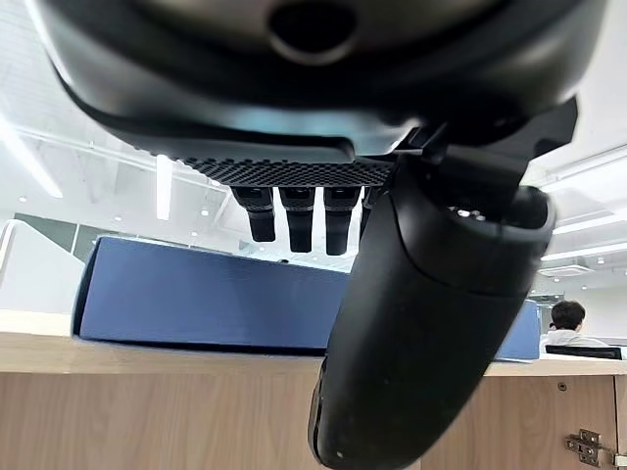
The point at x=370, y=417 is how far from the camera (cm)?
7.0 cm
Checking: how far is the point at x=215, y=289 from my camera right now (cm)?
11.8 cm
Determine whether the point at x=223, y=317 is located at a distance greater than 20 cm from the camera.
no
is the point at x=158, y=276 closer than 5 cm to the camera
no
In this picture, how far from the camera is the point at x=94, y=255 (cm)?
10.6 cm
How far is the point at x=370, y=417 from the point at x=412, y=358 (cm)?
2.0 cm
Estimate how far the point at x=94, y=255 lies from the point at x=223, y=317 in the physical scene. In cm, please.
5.0 cm
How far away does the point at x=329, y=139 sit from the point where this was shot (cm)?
6.0 cm
